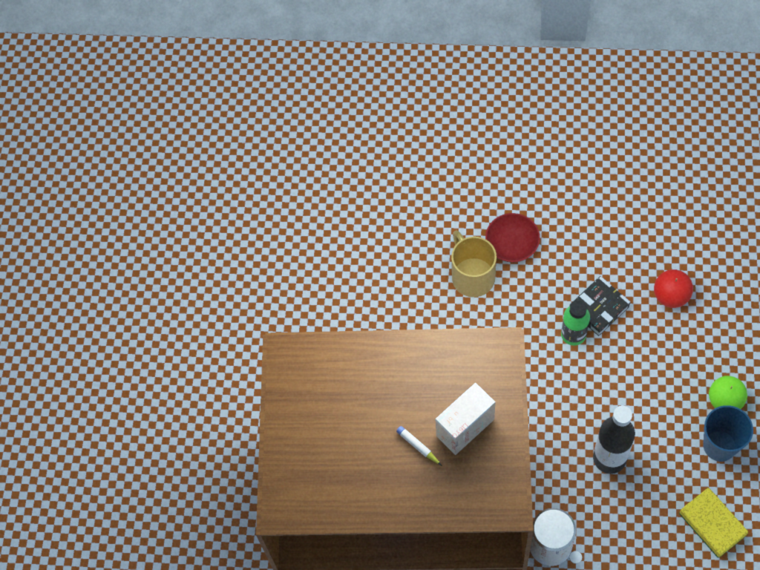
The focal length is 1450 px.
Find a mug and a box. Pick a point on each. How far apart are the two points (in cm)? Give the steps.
Mug: pixel (473, 265), depth ≈ 275.5 cm
Box: pixel (603, 304), depth ≈ 268.2 cm
Gap across the image ≈ 24.7 cm
Depth gap = 275.5 − 268.2 = 7.3 cm
Distance = √(gap across the image² + depth gap²) = √(24.7² + 7.3²) = 25.8 cm
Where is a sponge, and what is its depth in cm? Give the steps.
Position in the image: (713, 522)
Edges: (693, 499), (733, 545)
Span in pixels = √((733 − 693)² + (545 − 499)²) = 61 px
Real span ≈ 10.3 cm
Depth = focal length × real span / span in pixels = 1450 × 10.3 / 61 = 244.8 cm
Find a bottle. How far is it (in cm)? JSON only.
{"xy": [575, 323], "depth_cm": 259.9}
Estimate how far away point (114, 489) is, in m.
2.61
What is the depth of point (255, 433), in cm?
264.1
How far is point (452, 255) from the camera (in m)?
2.67
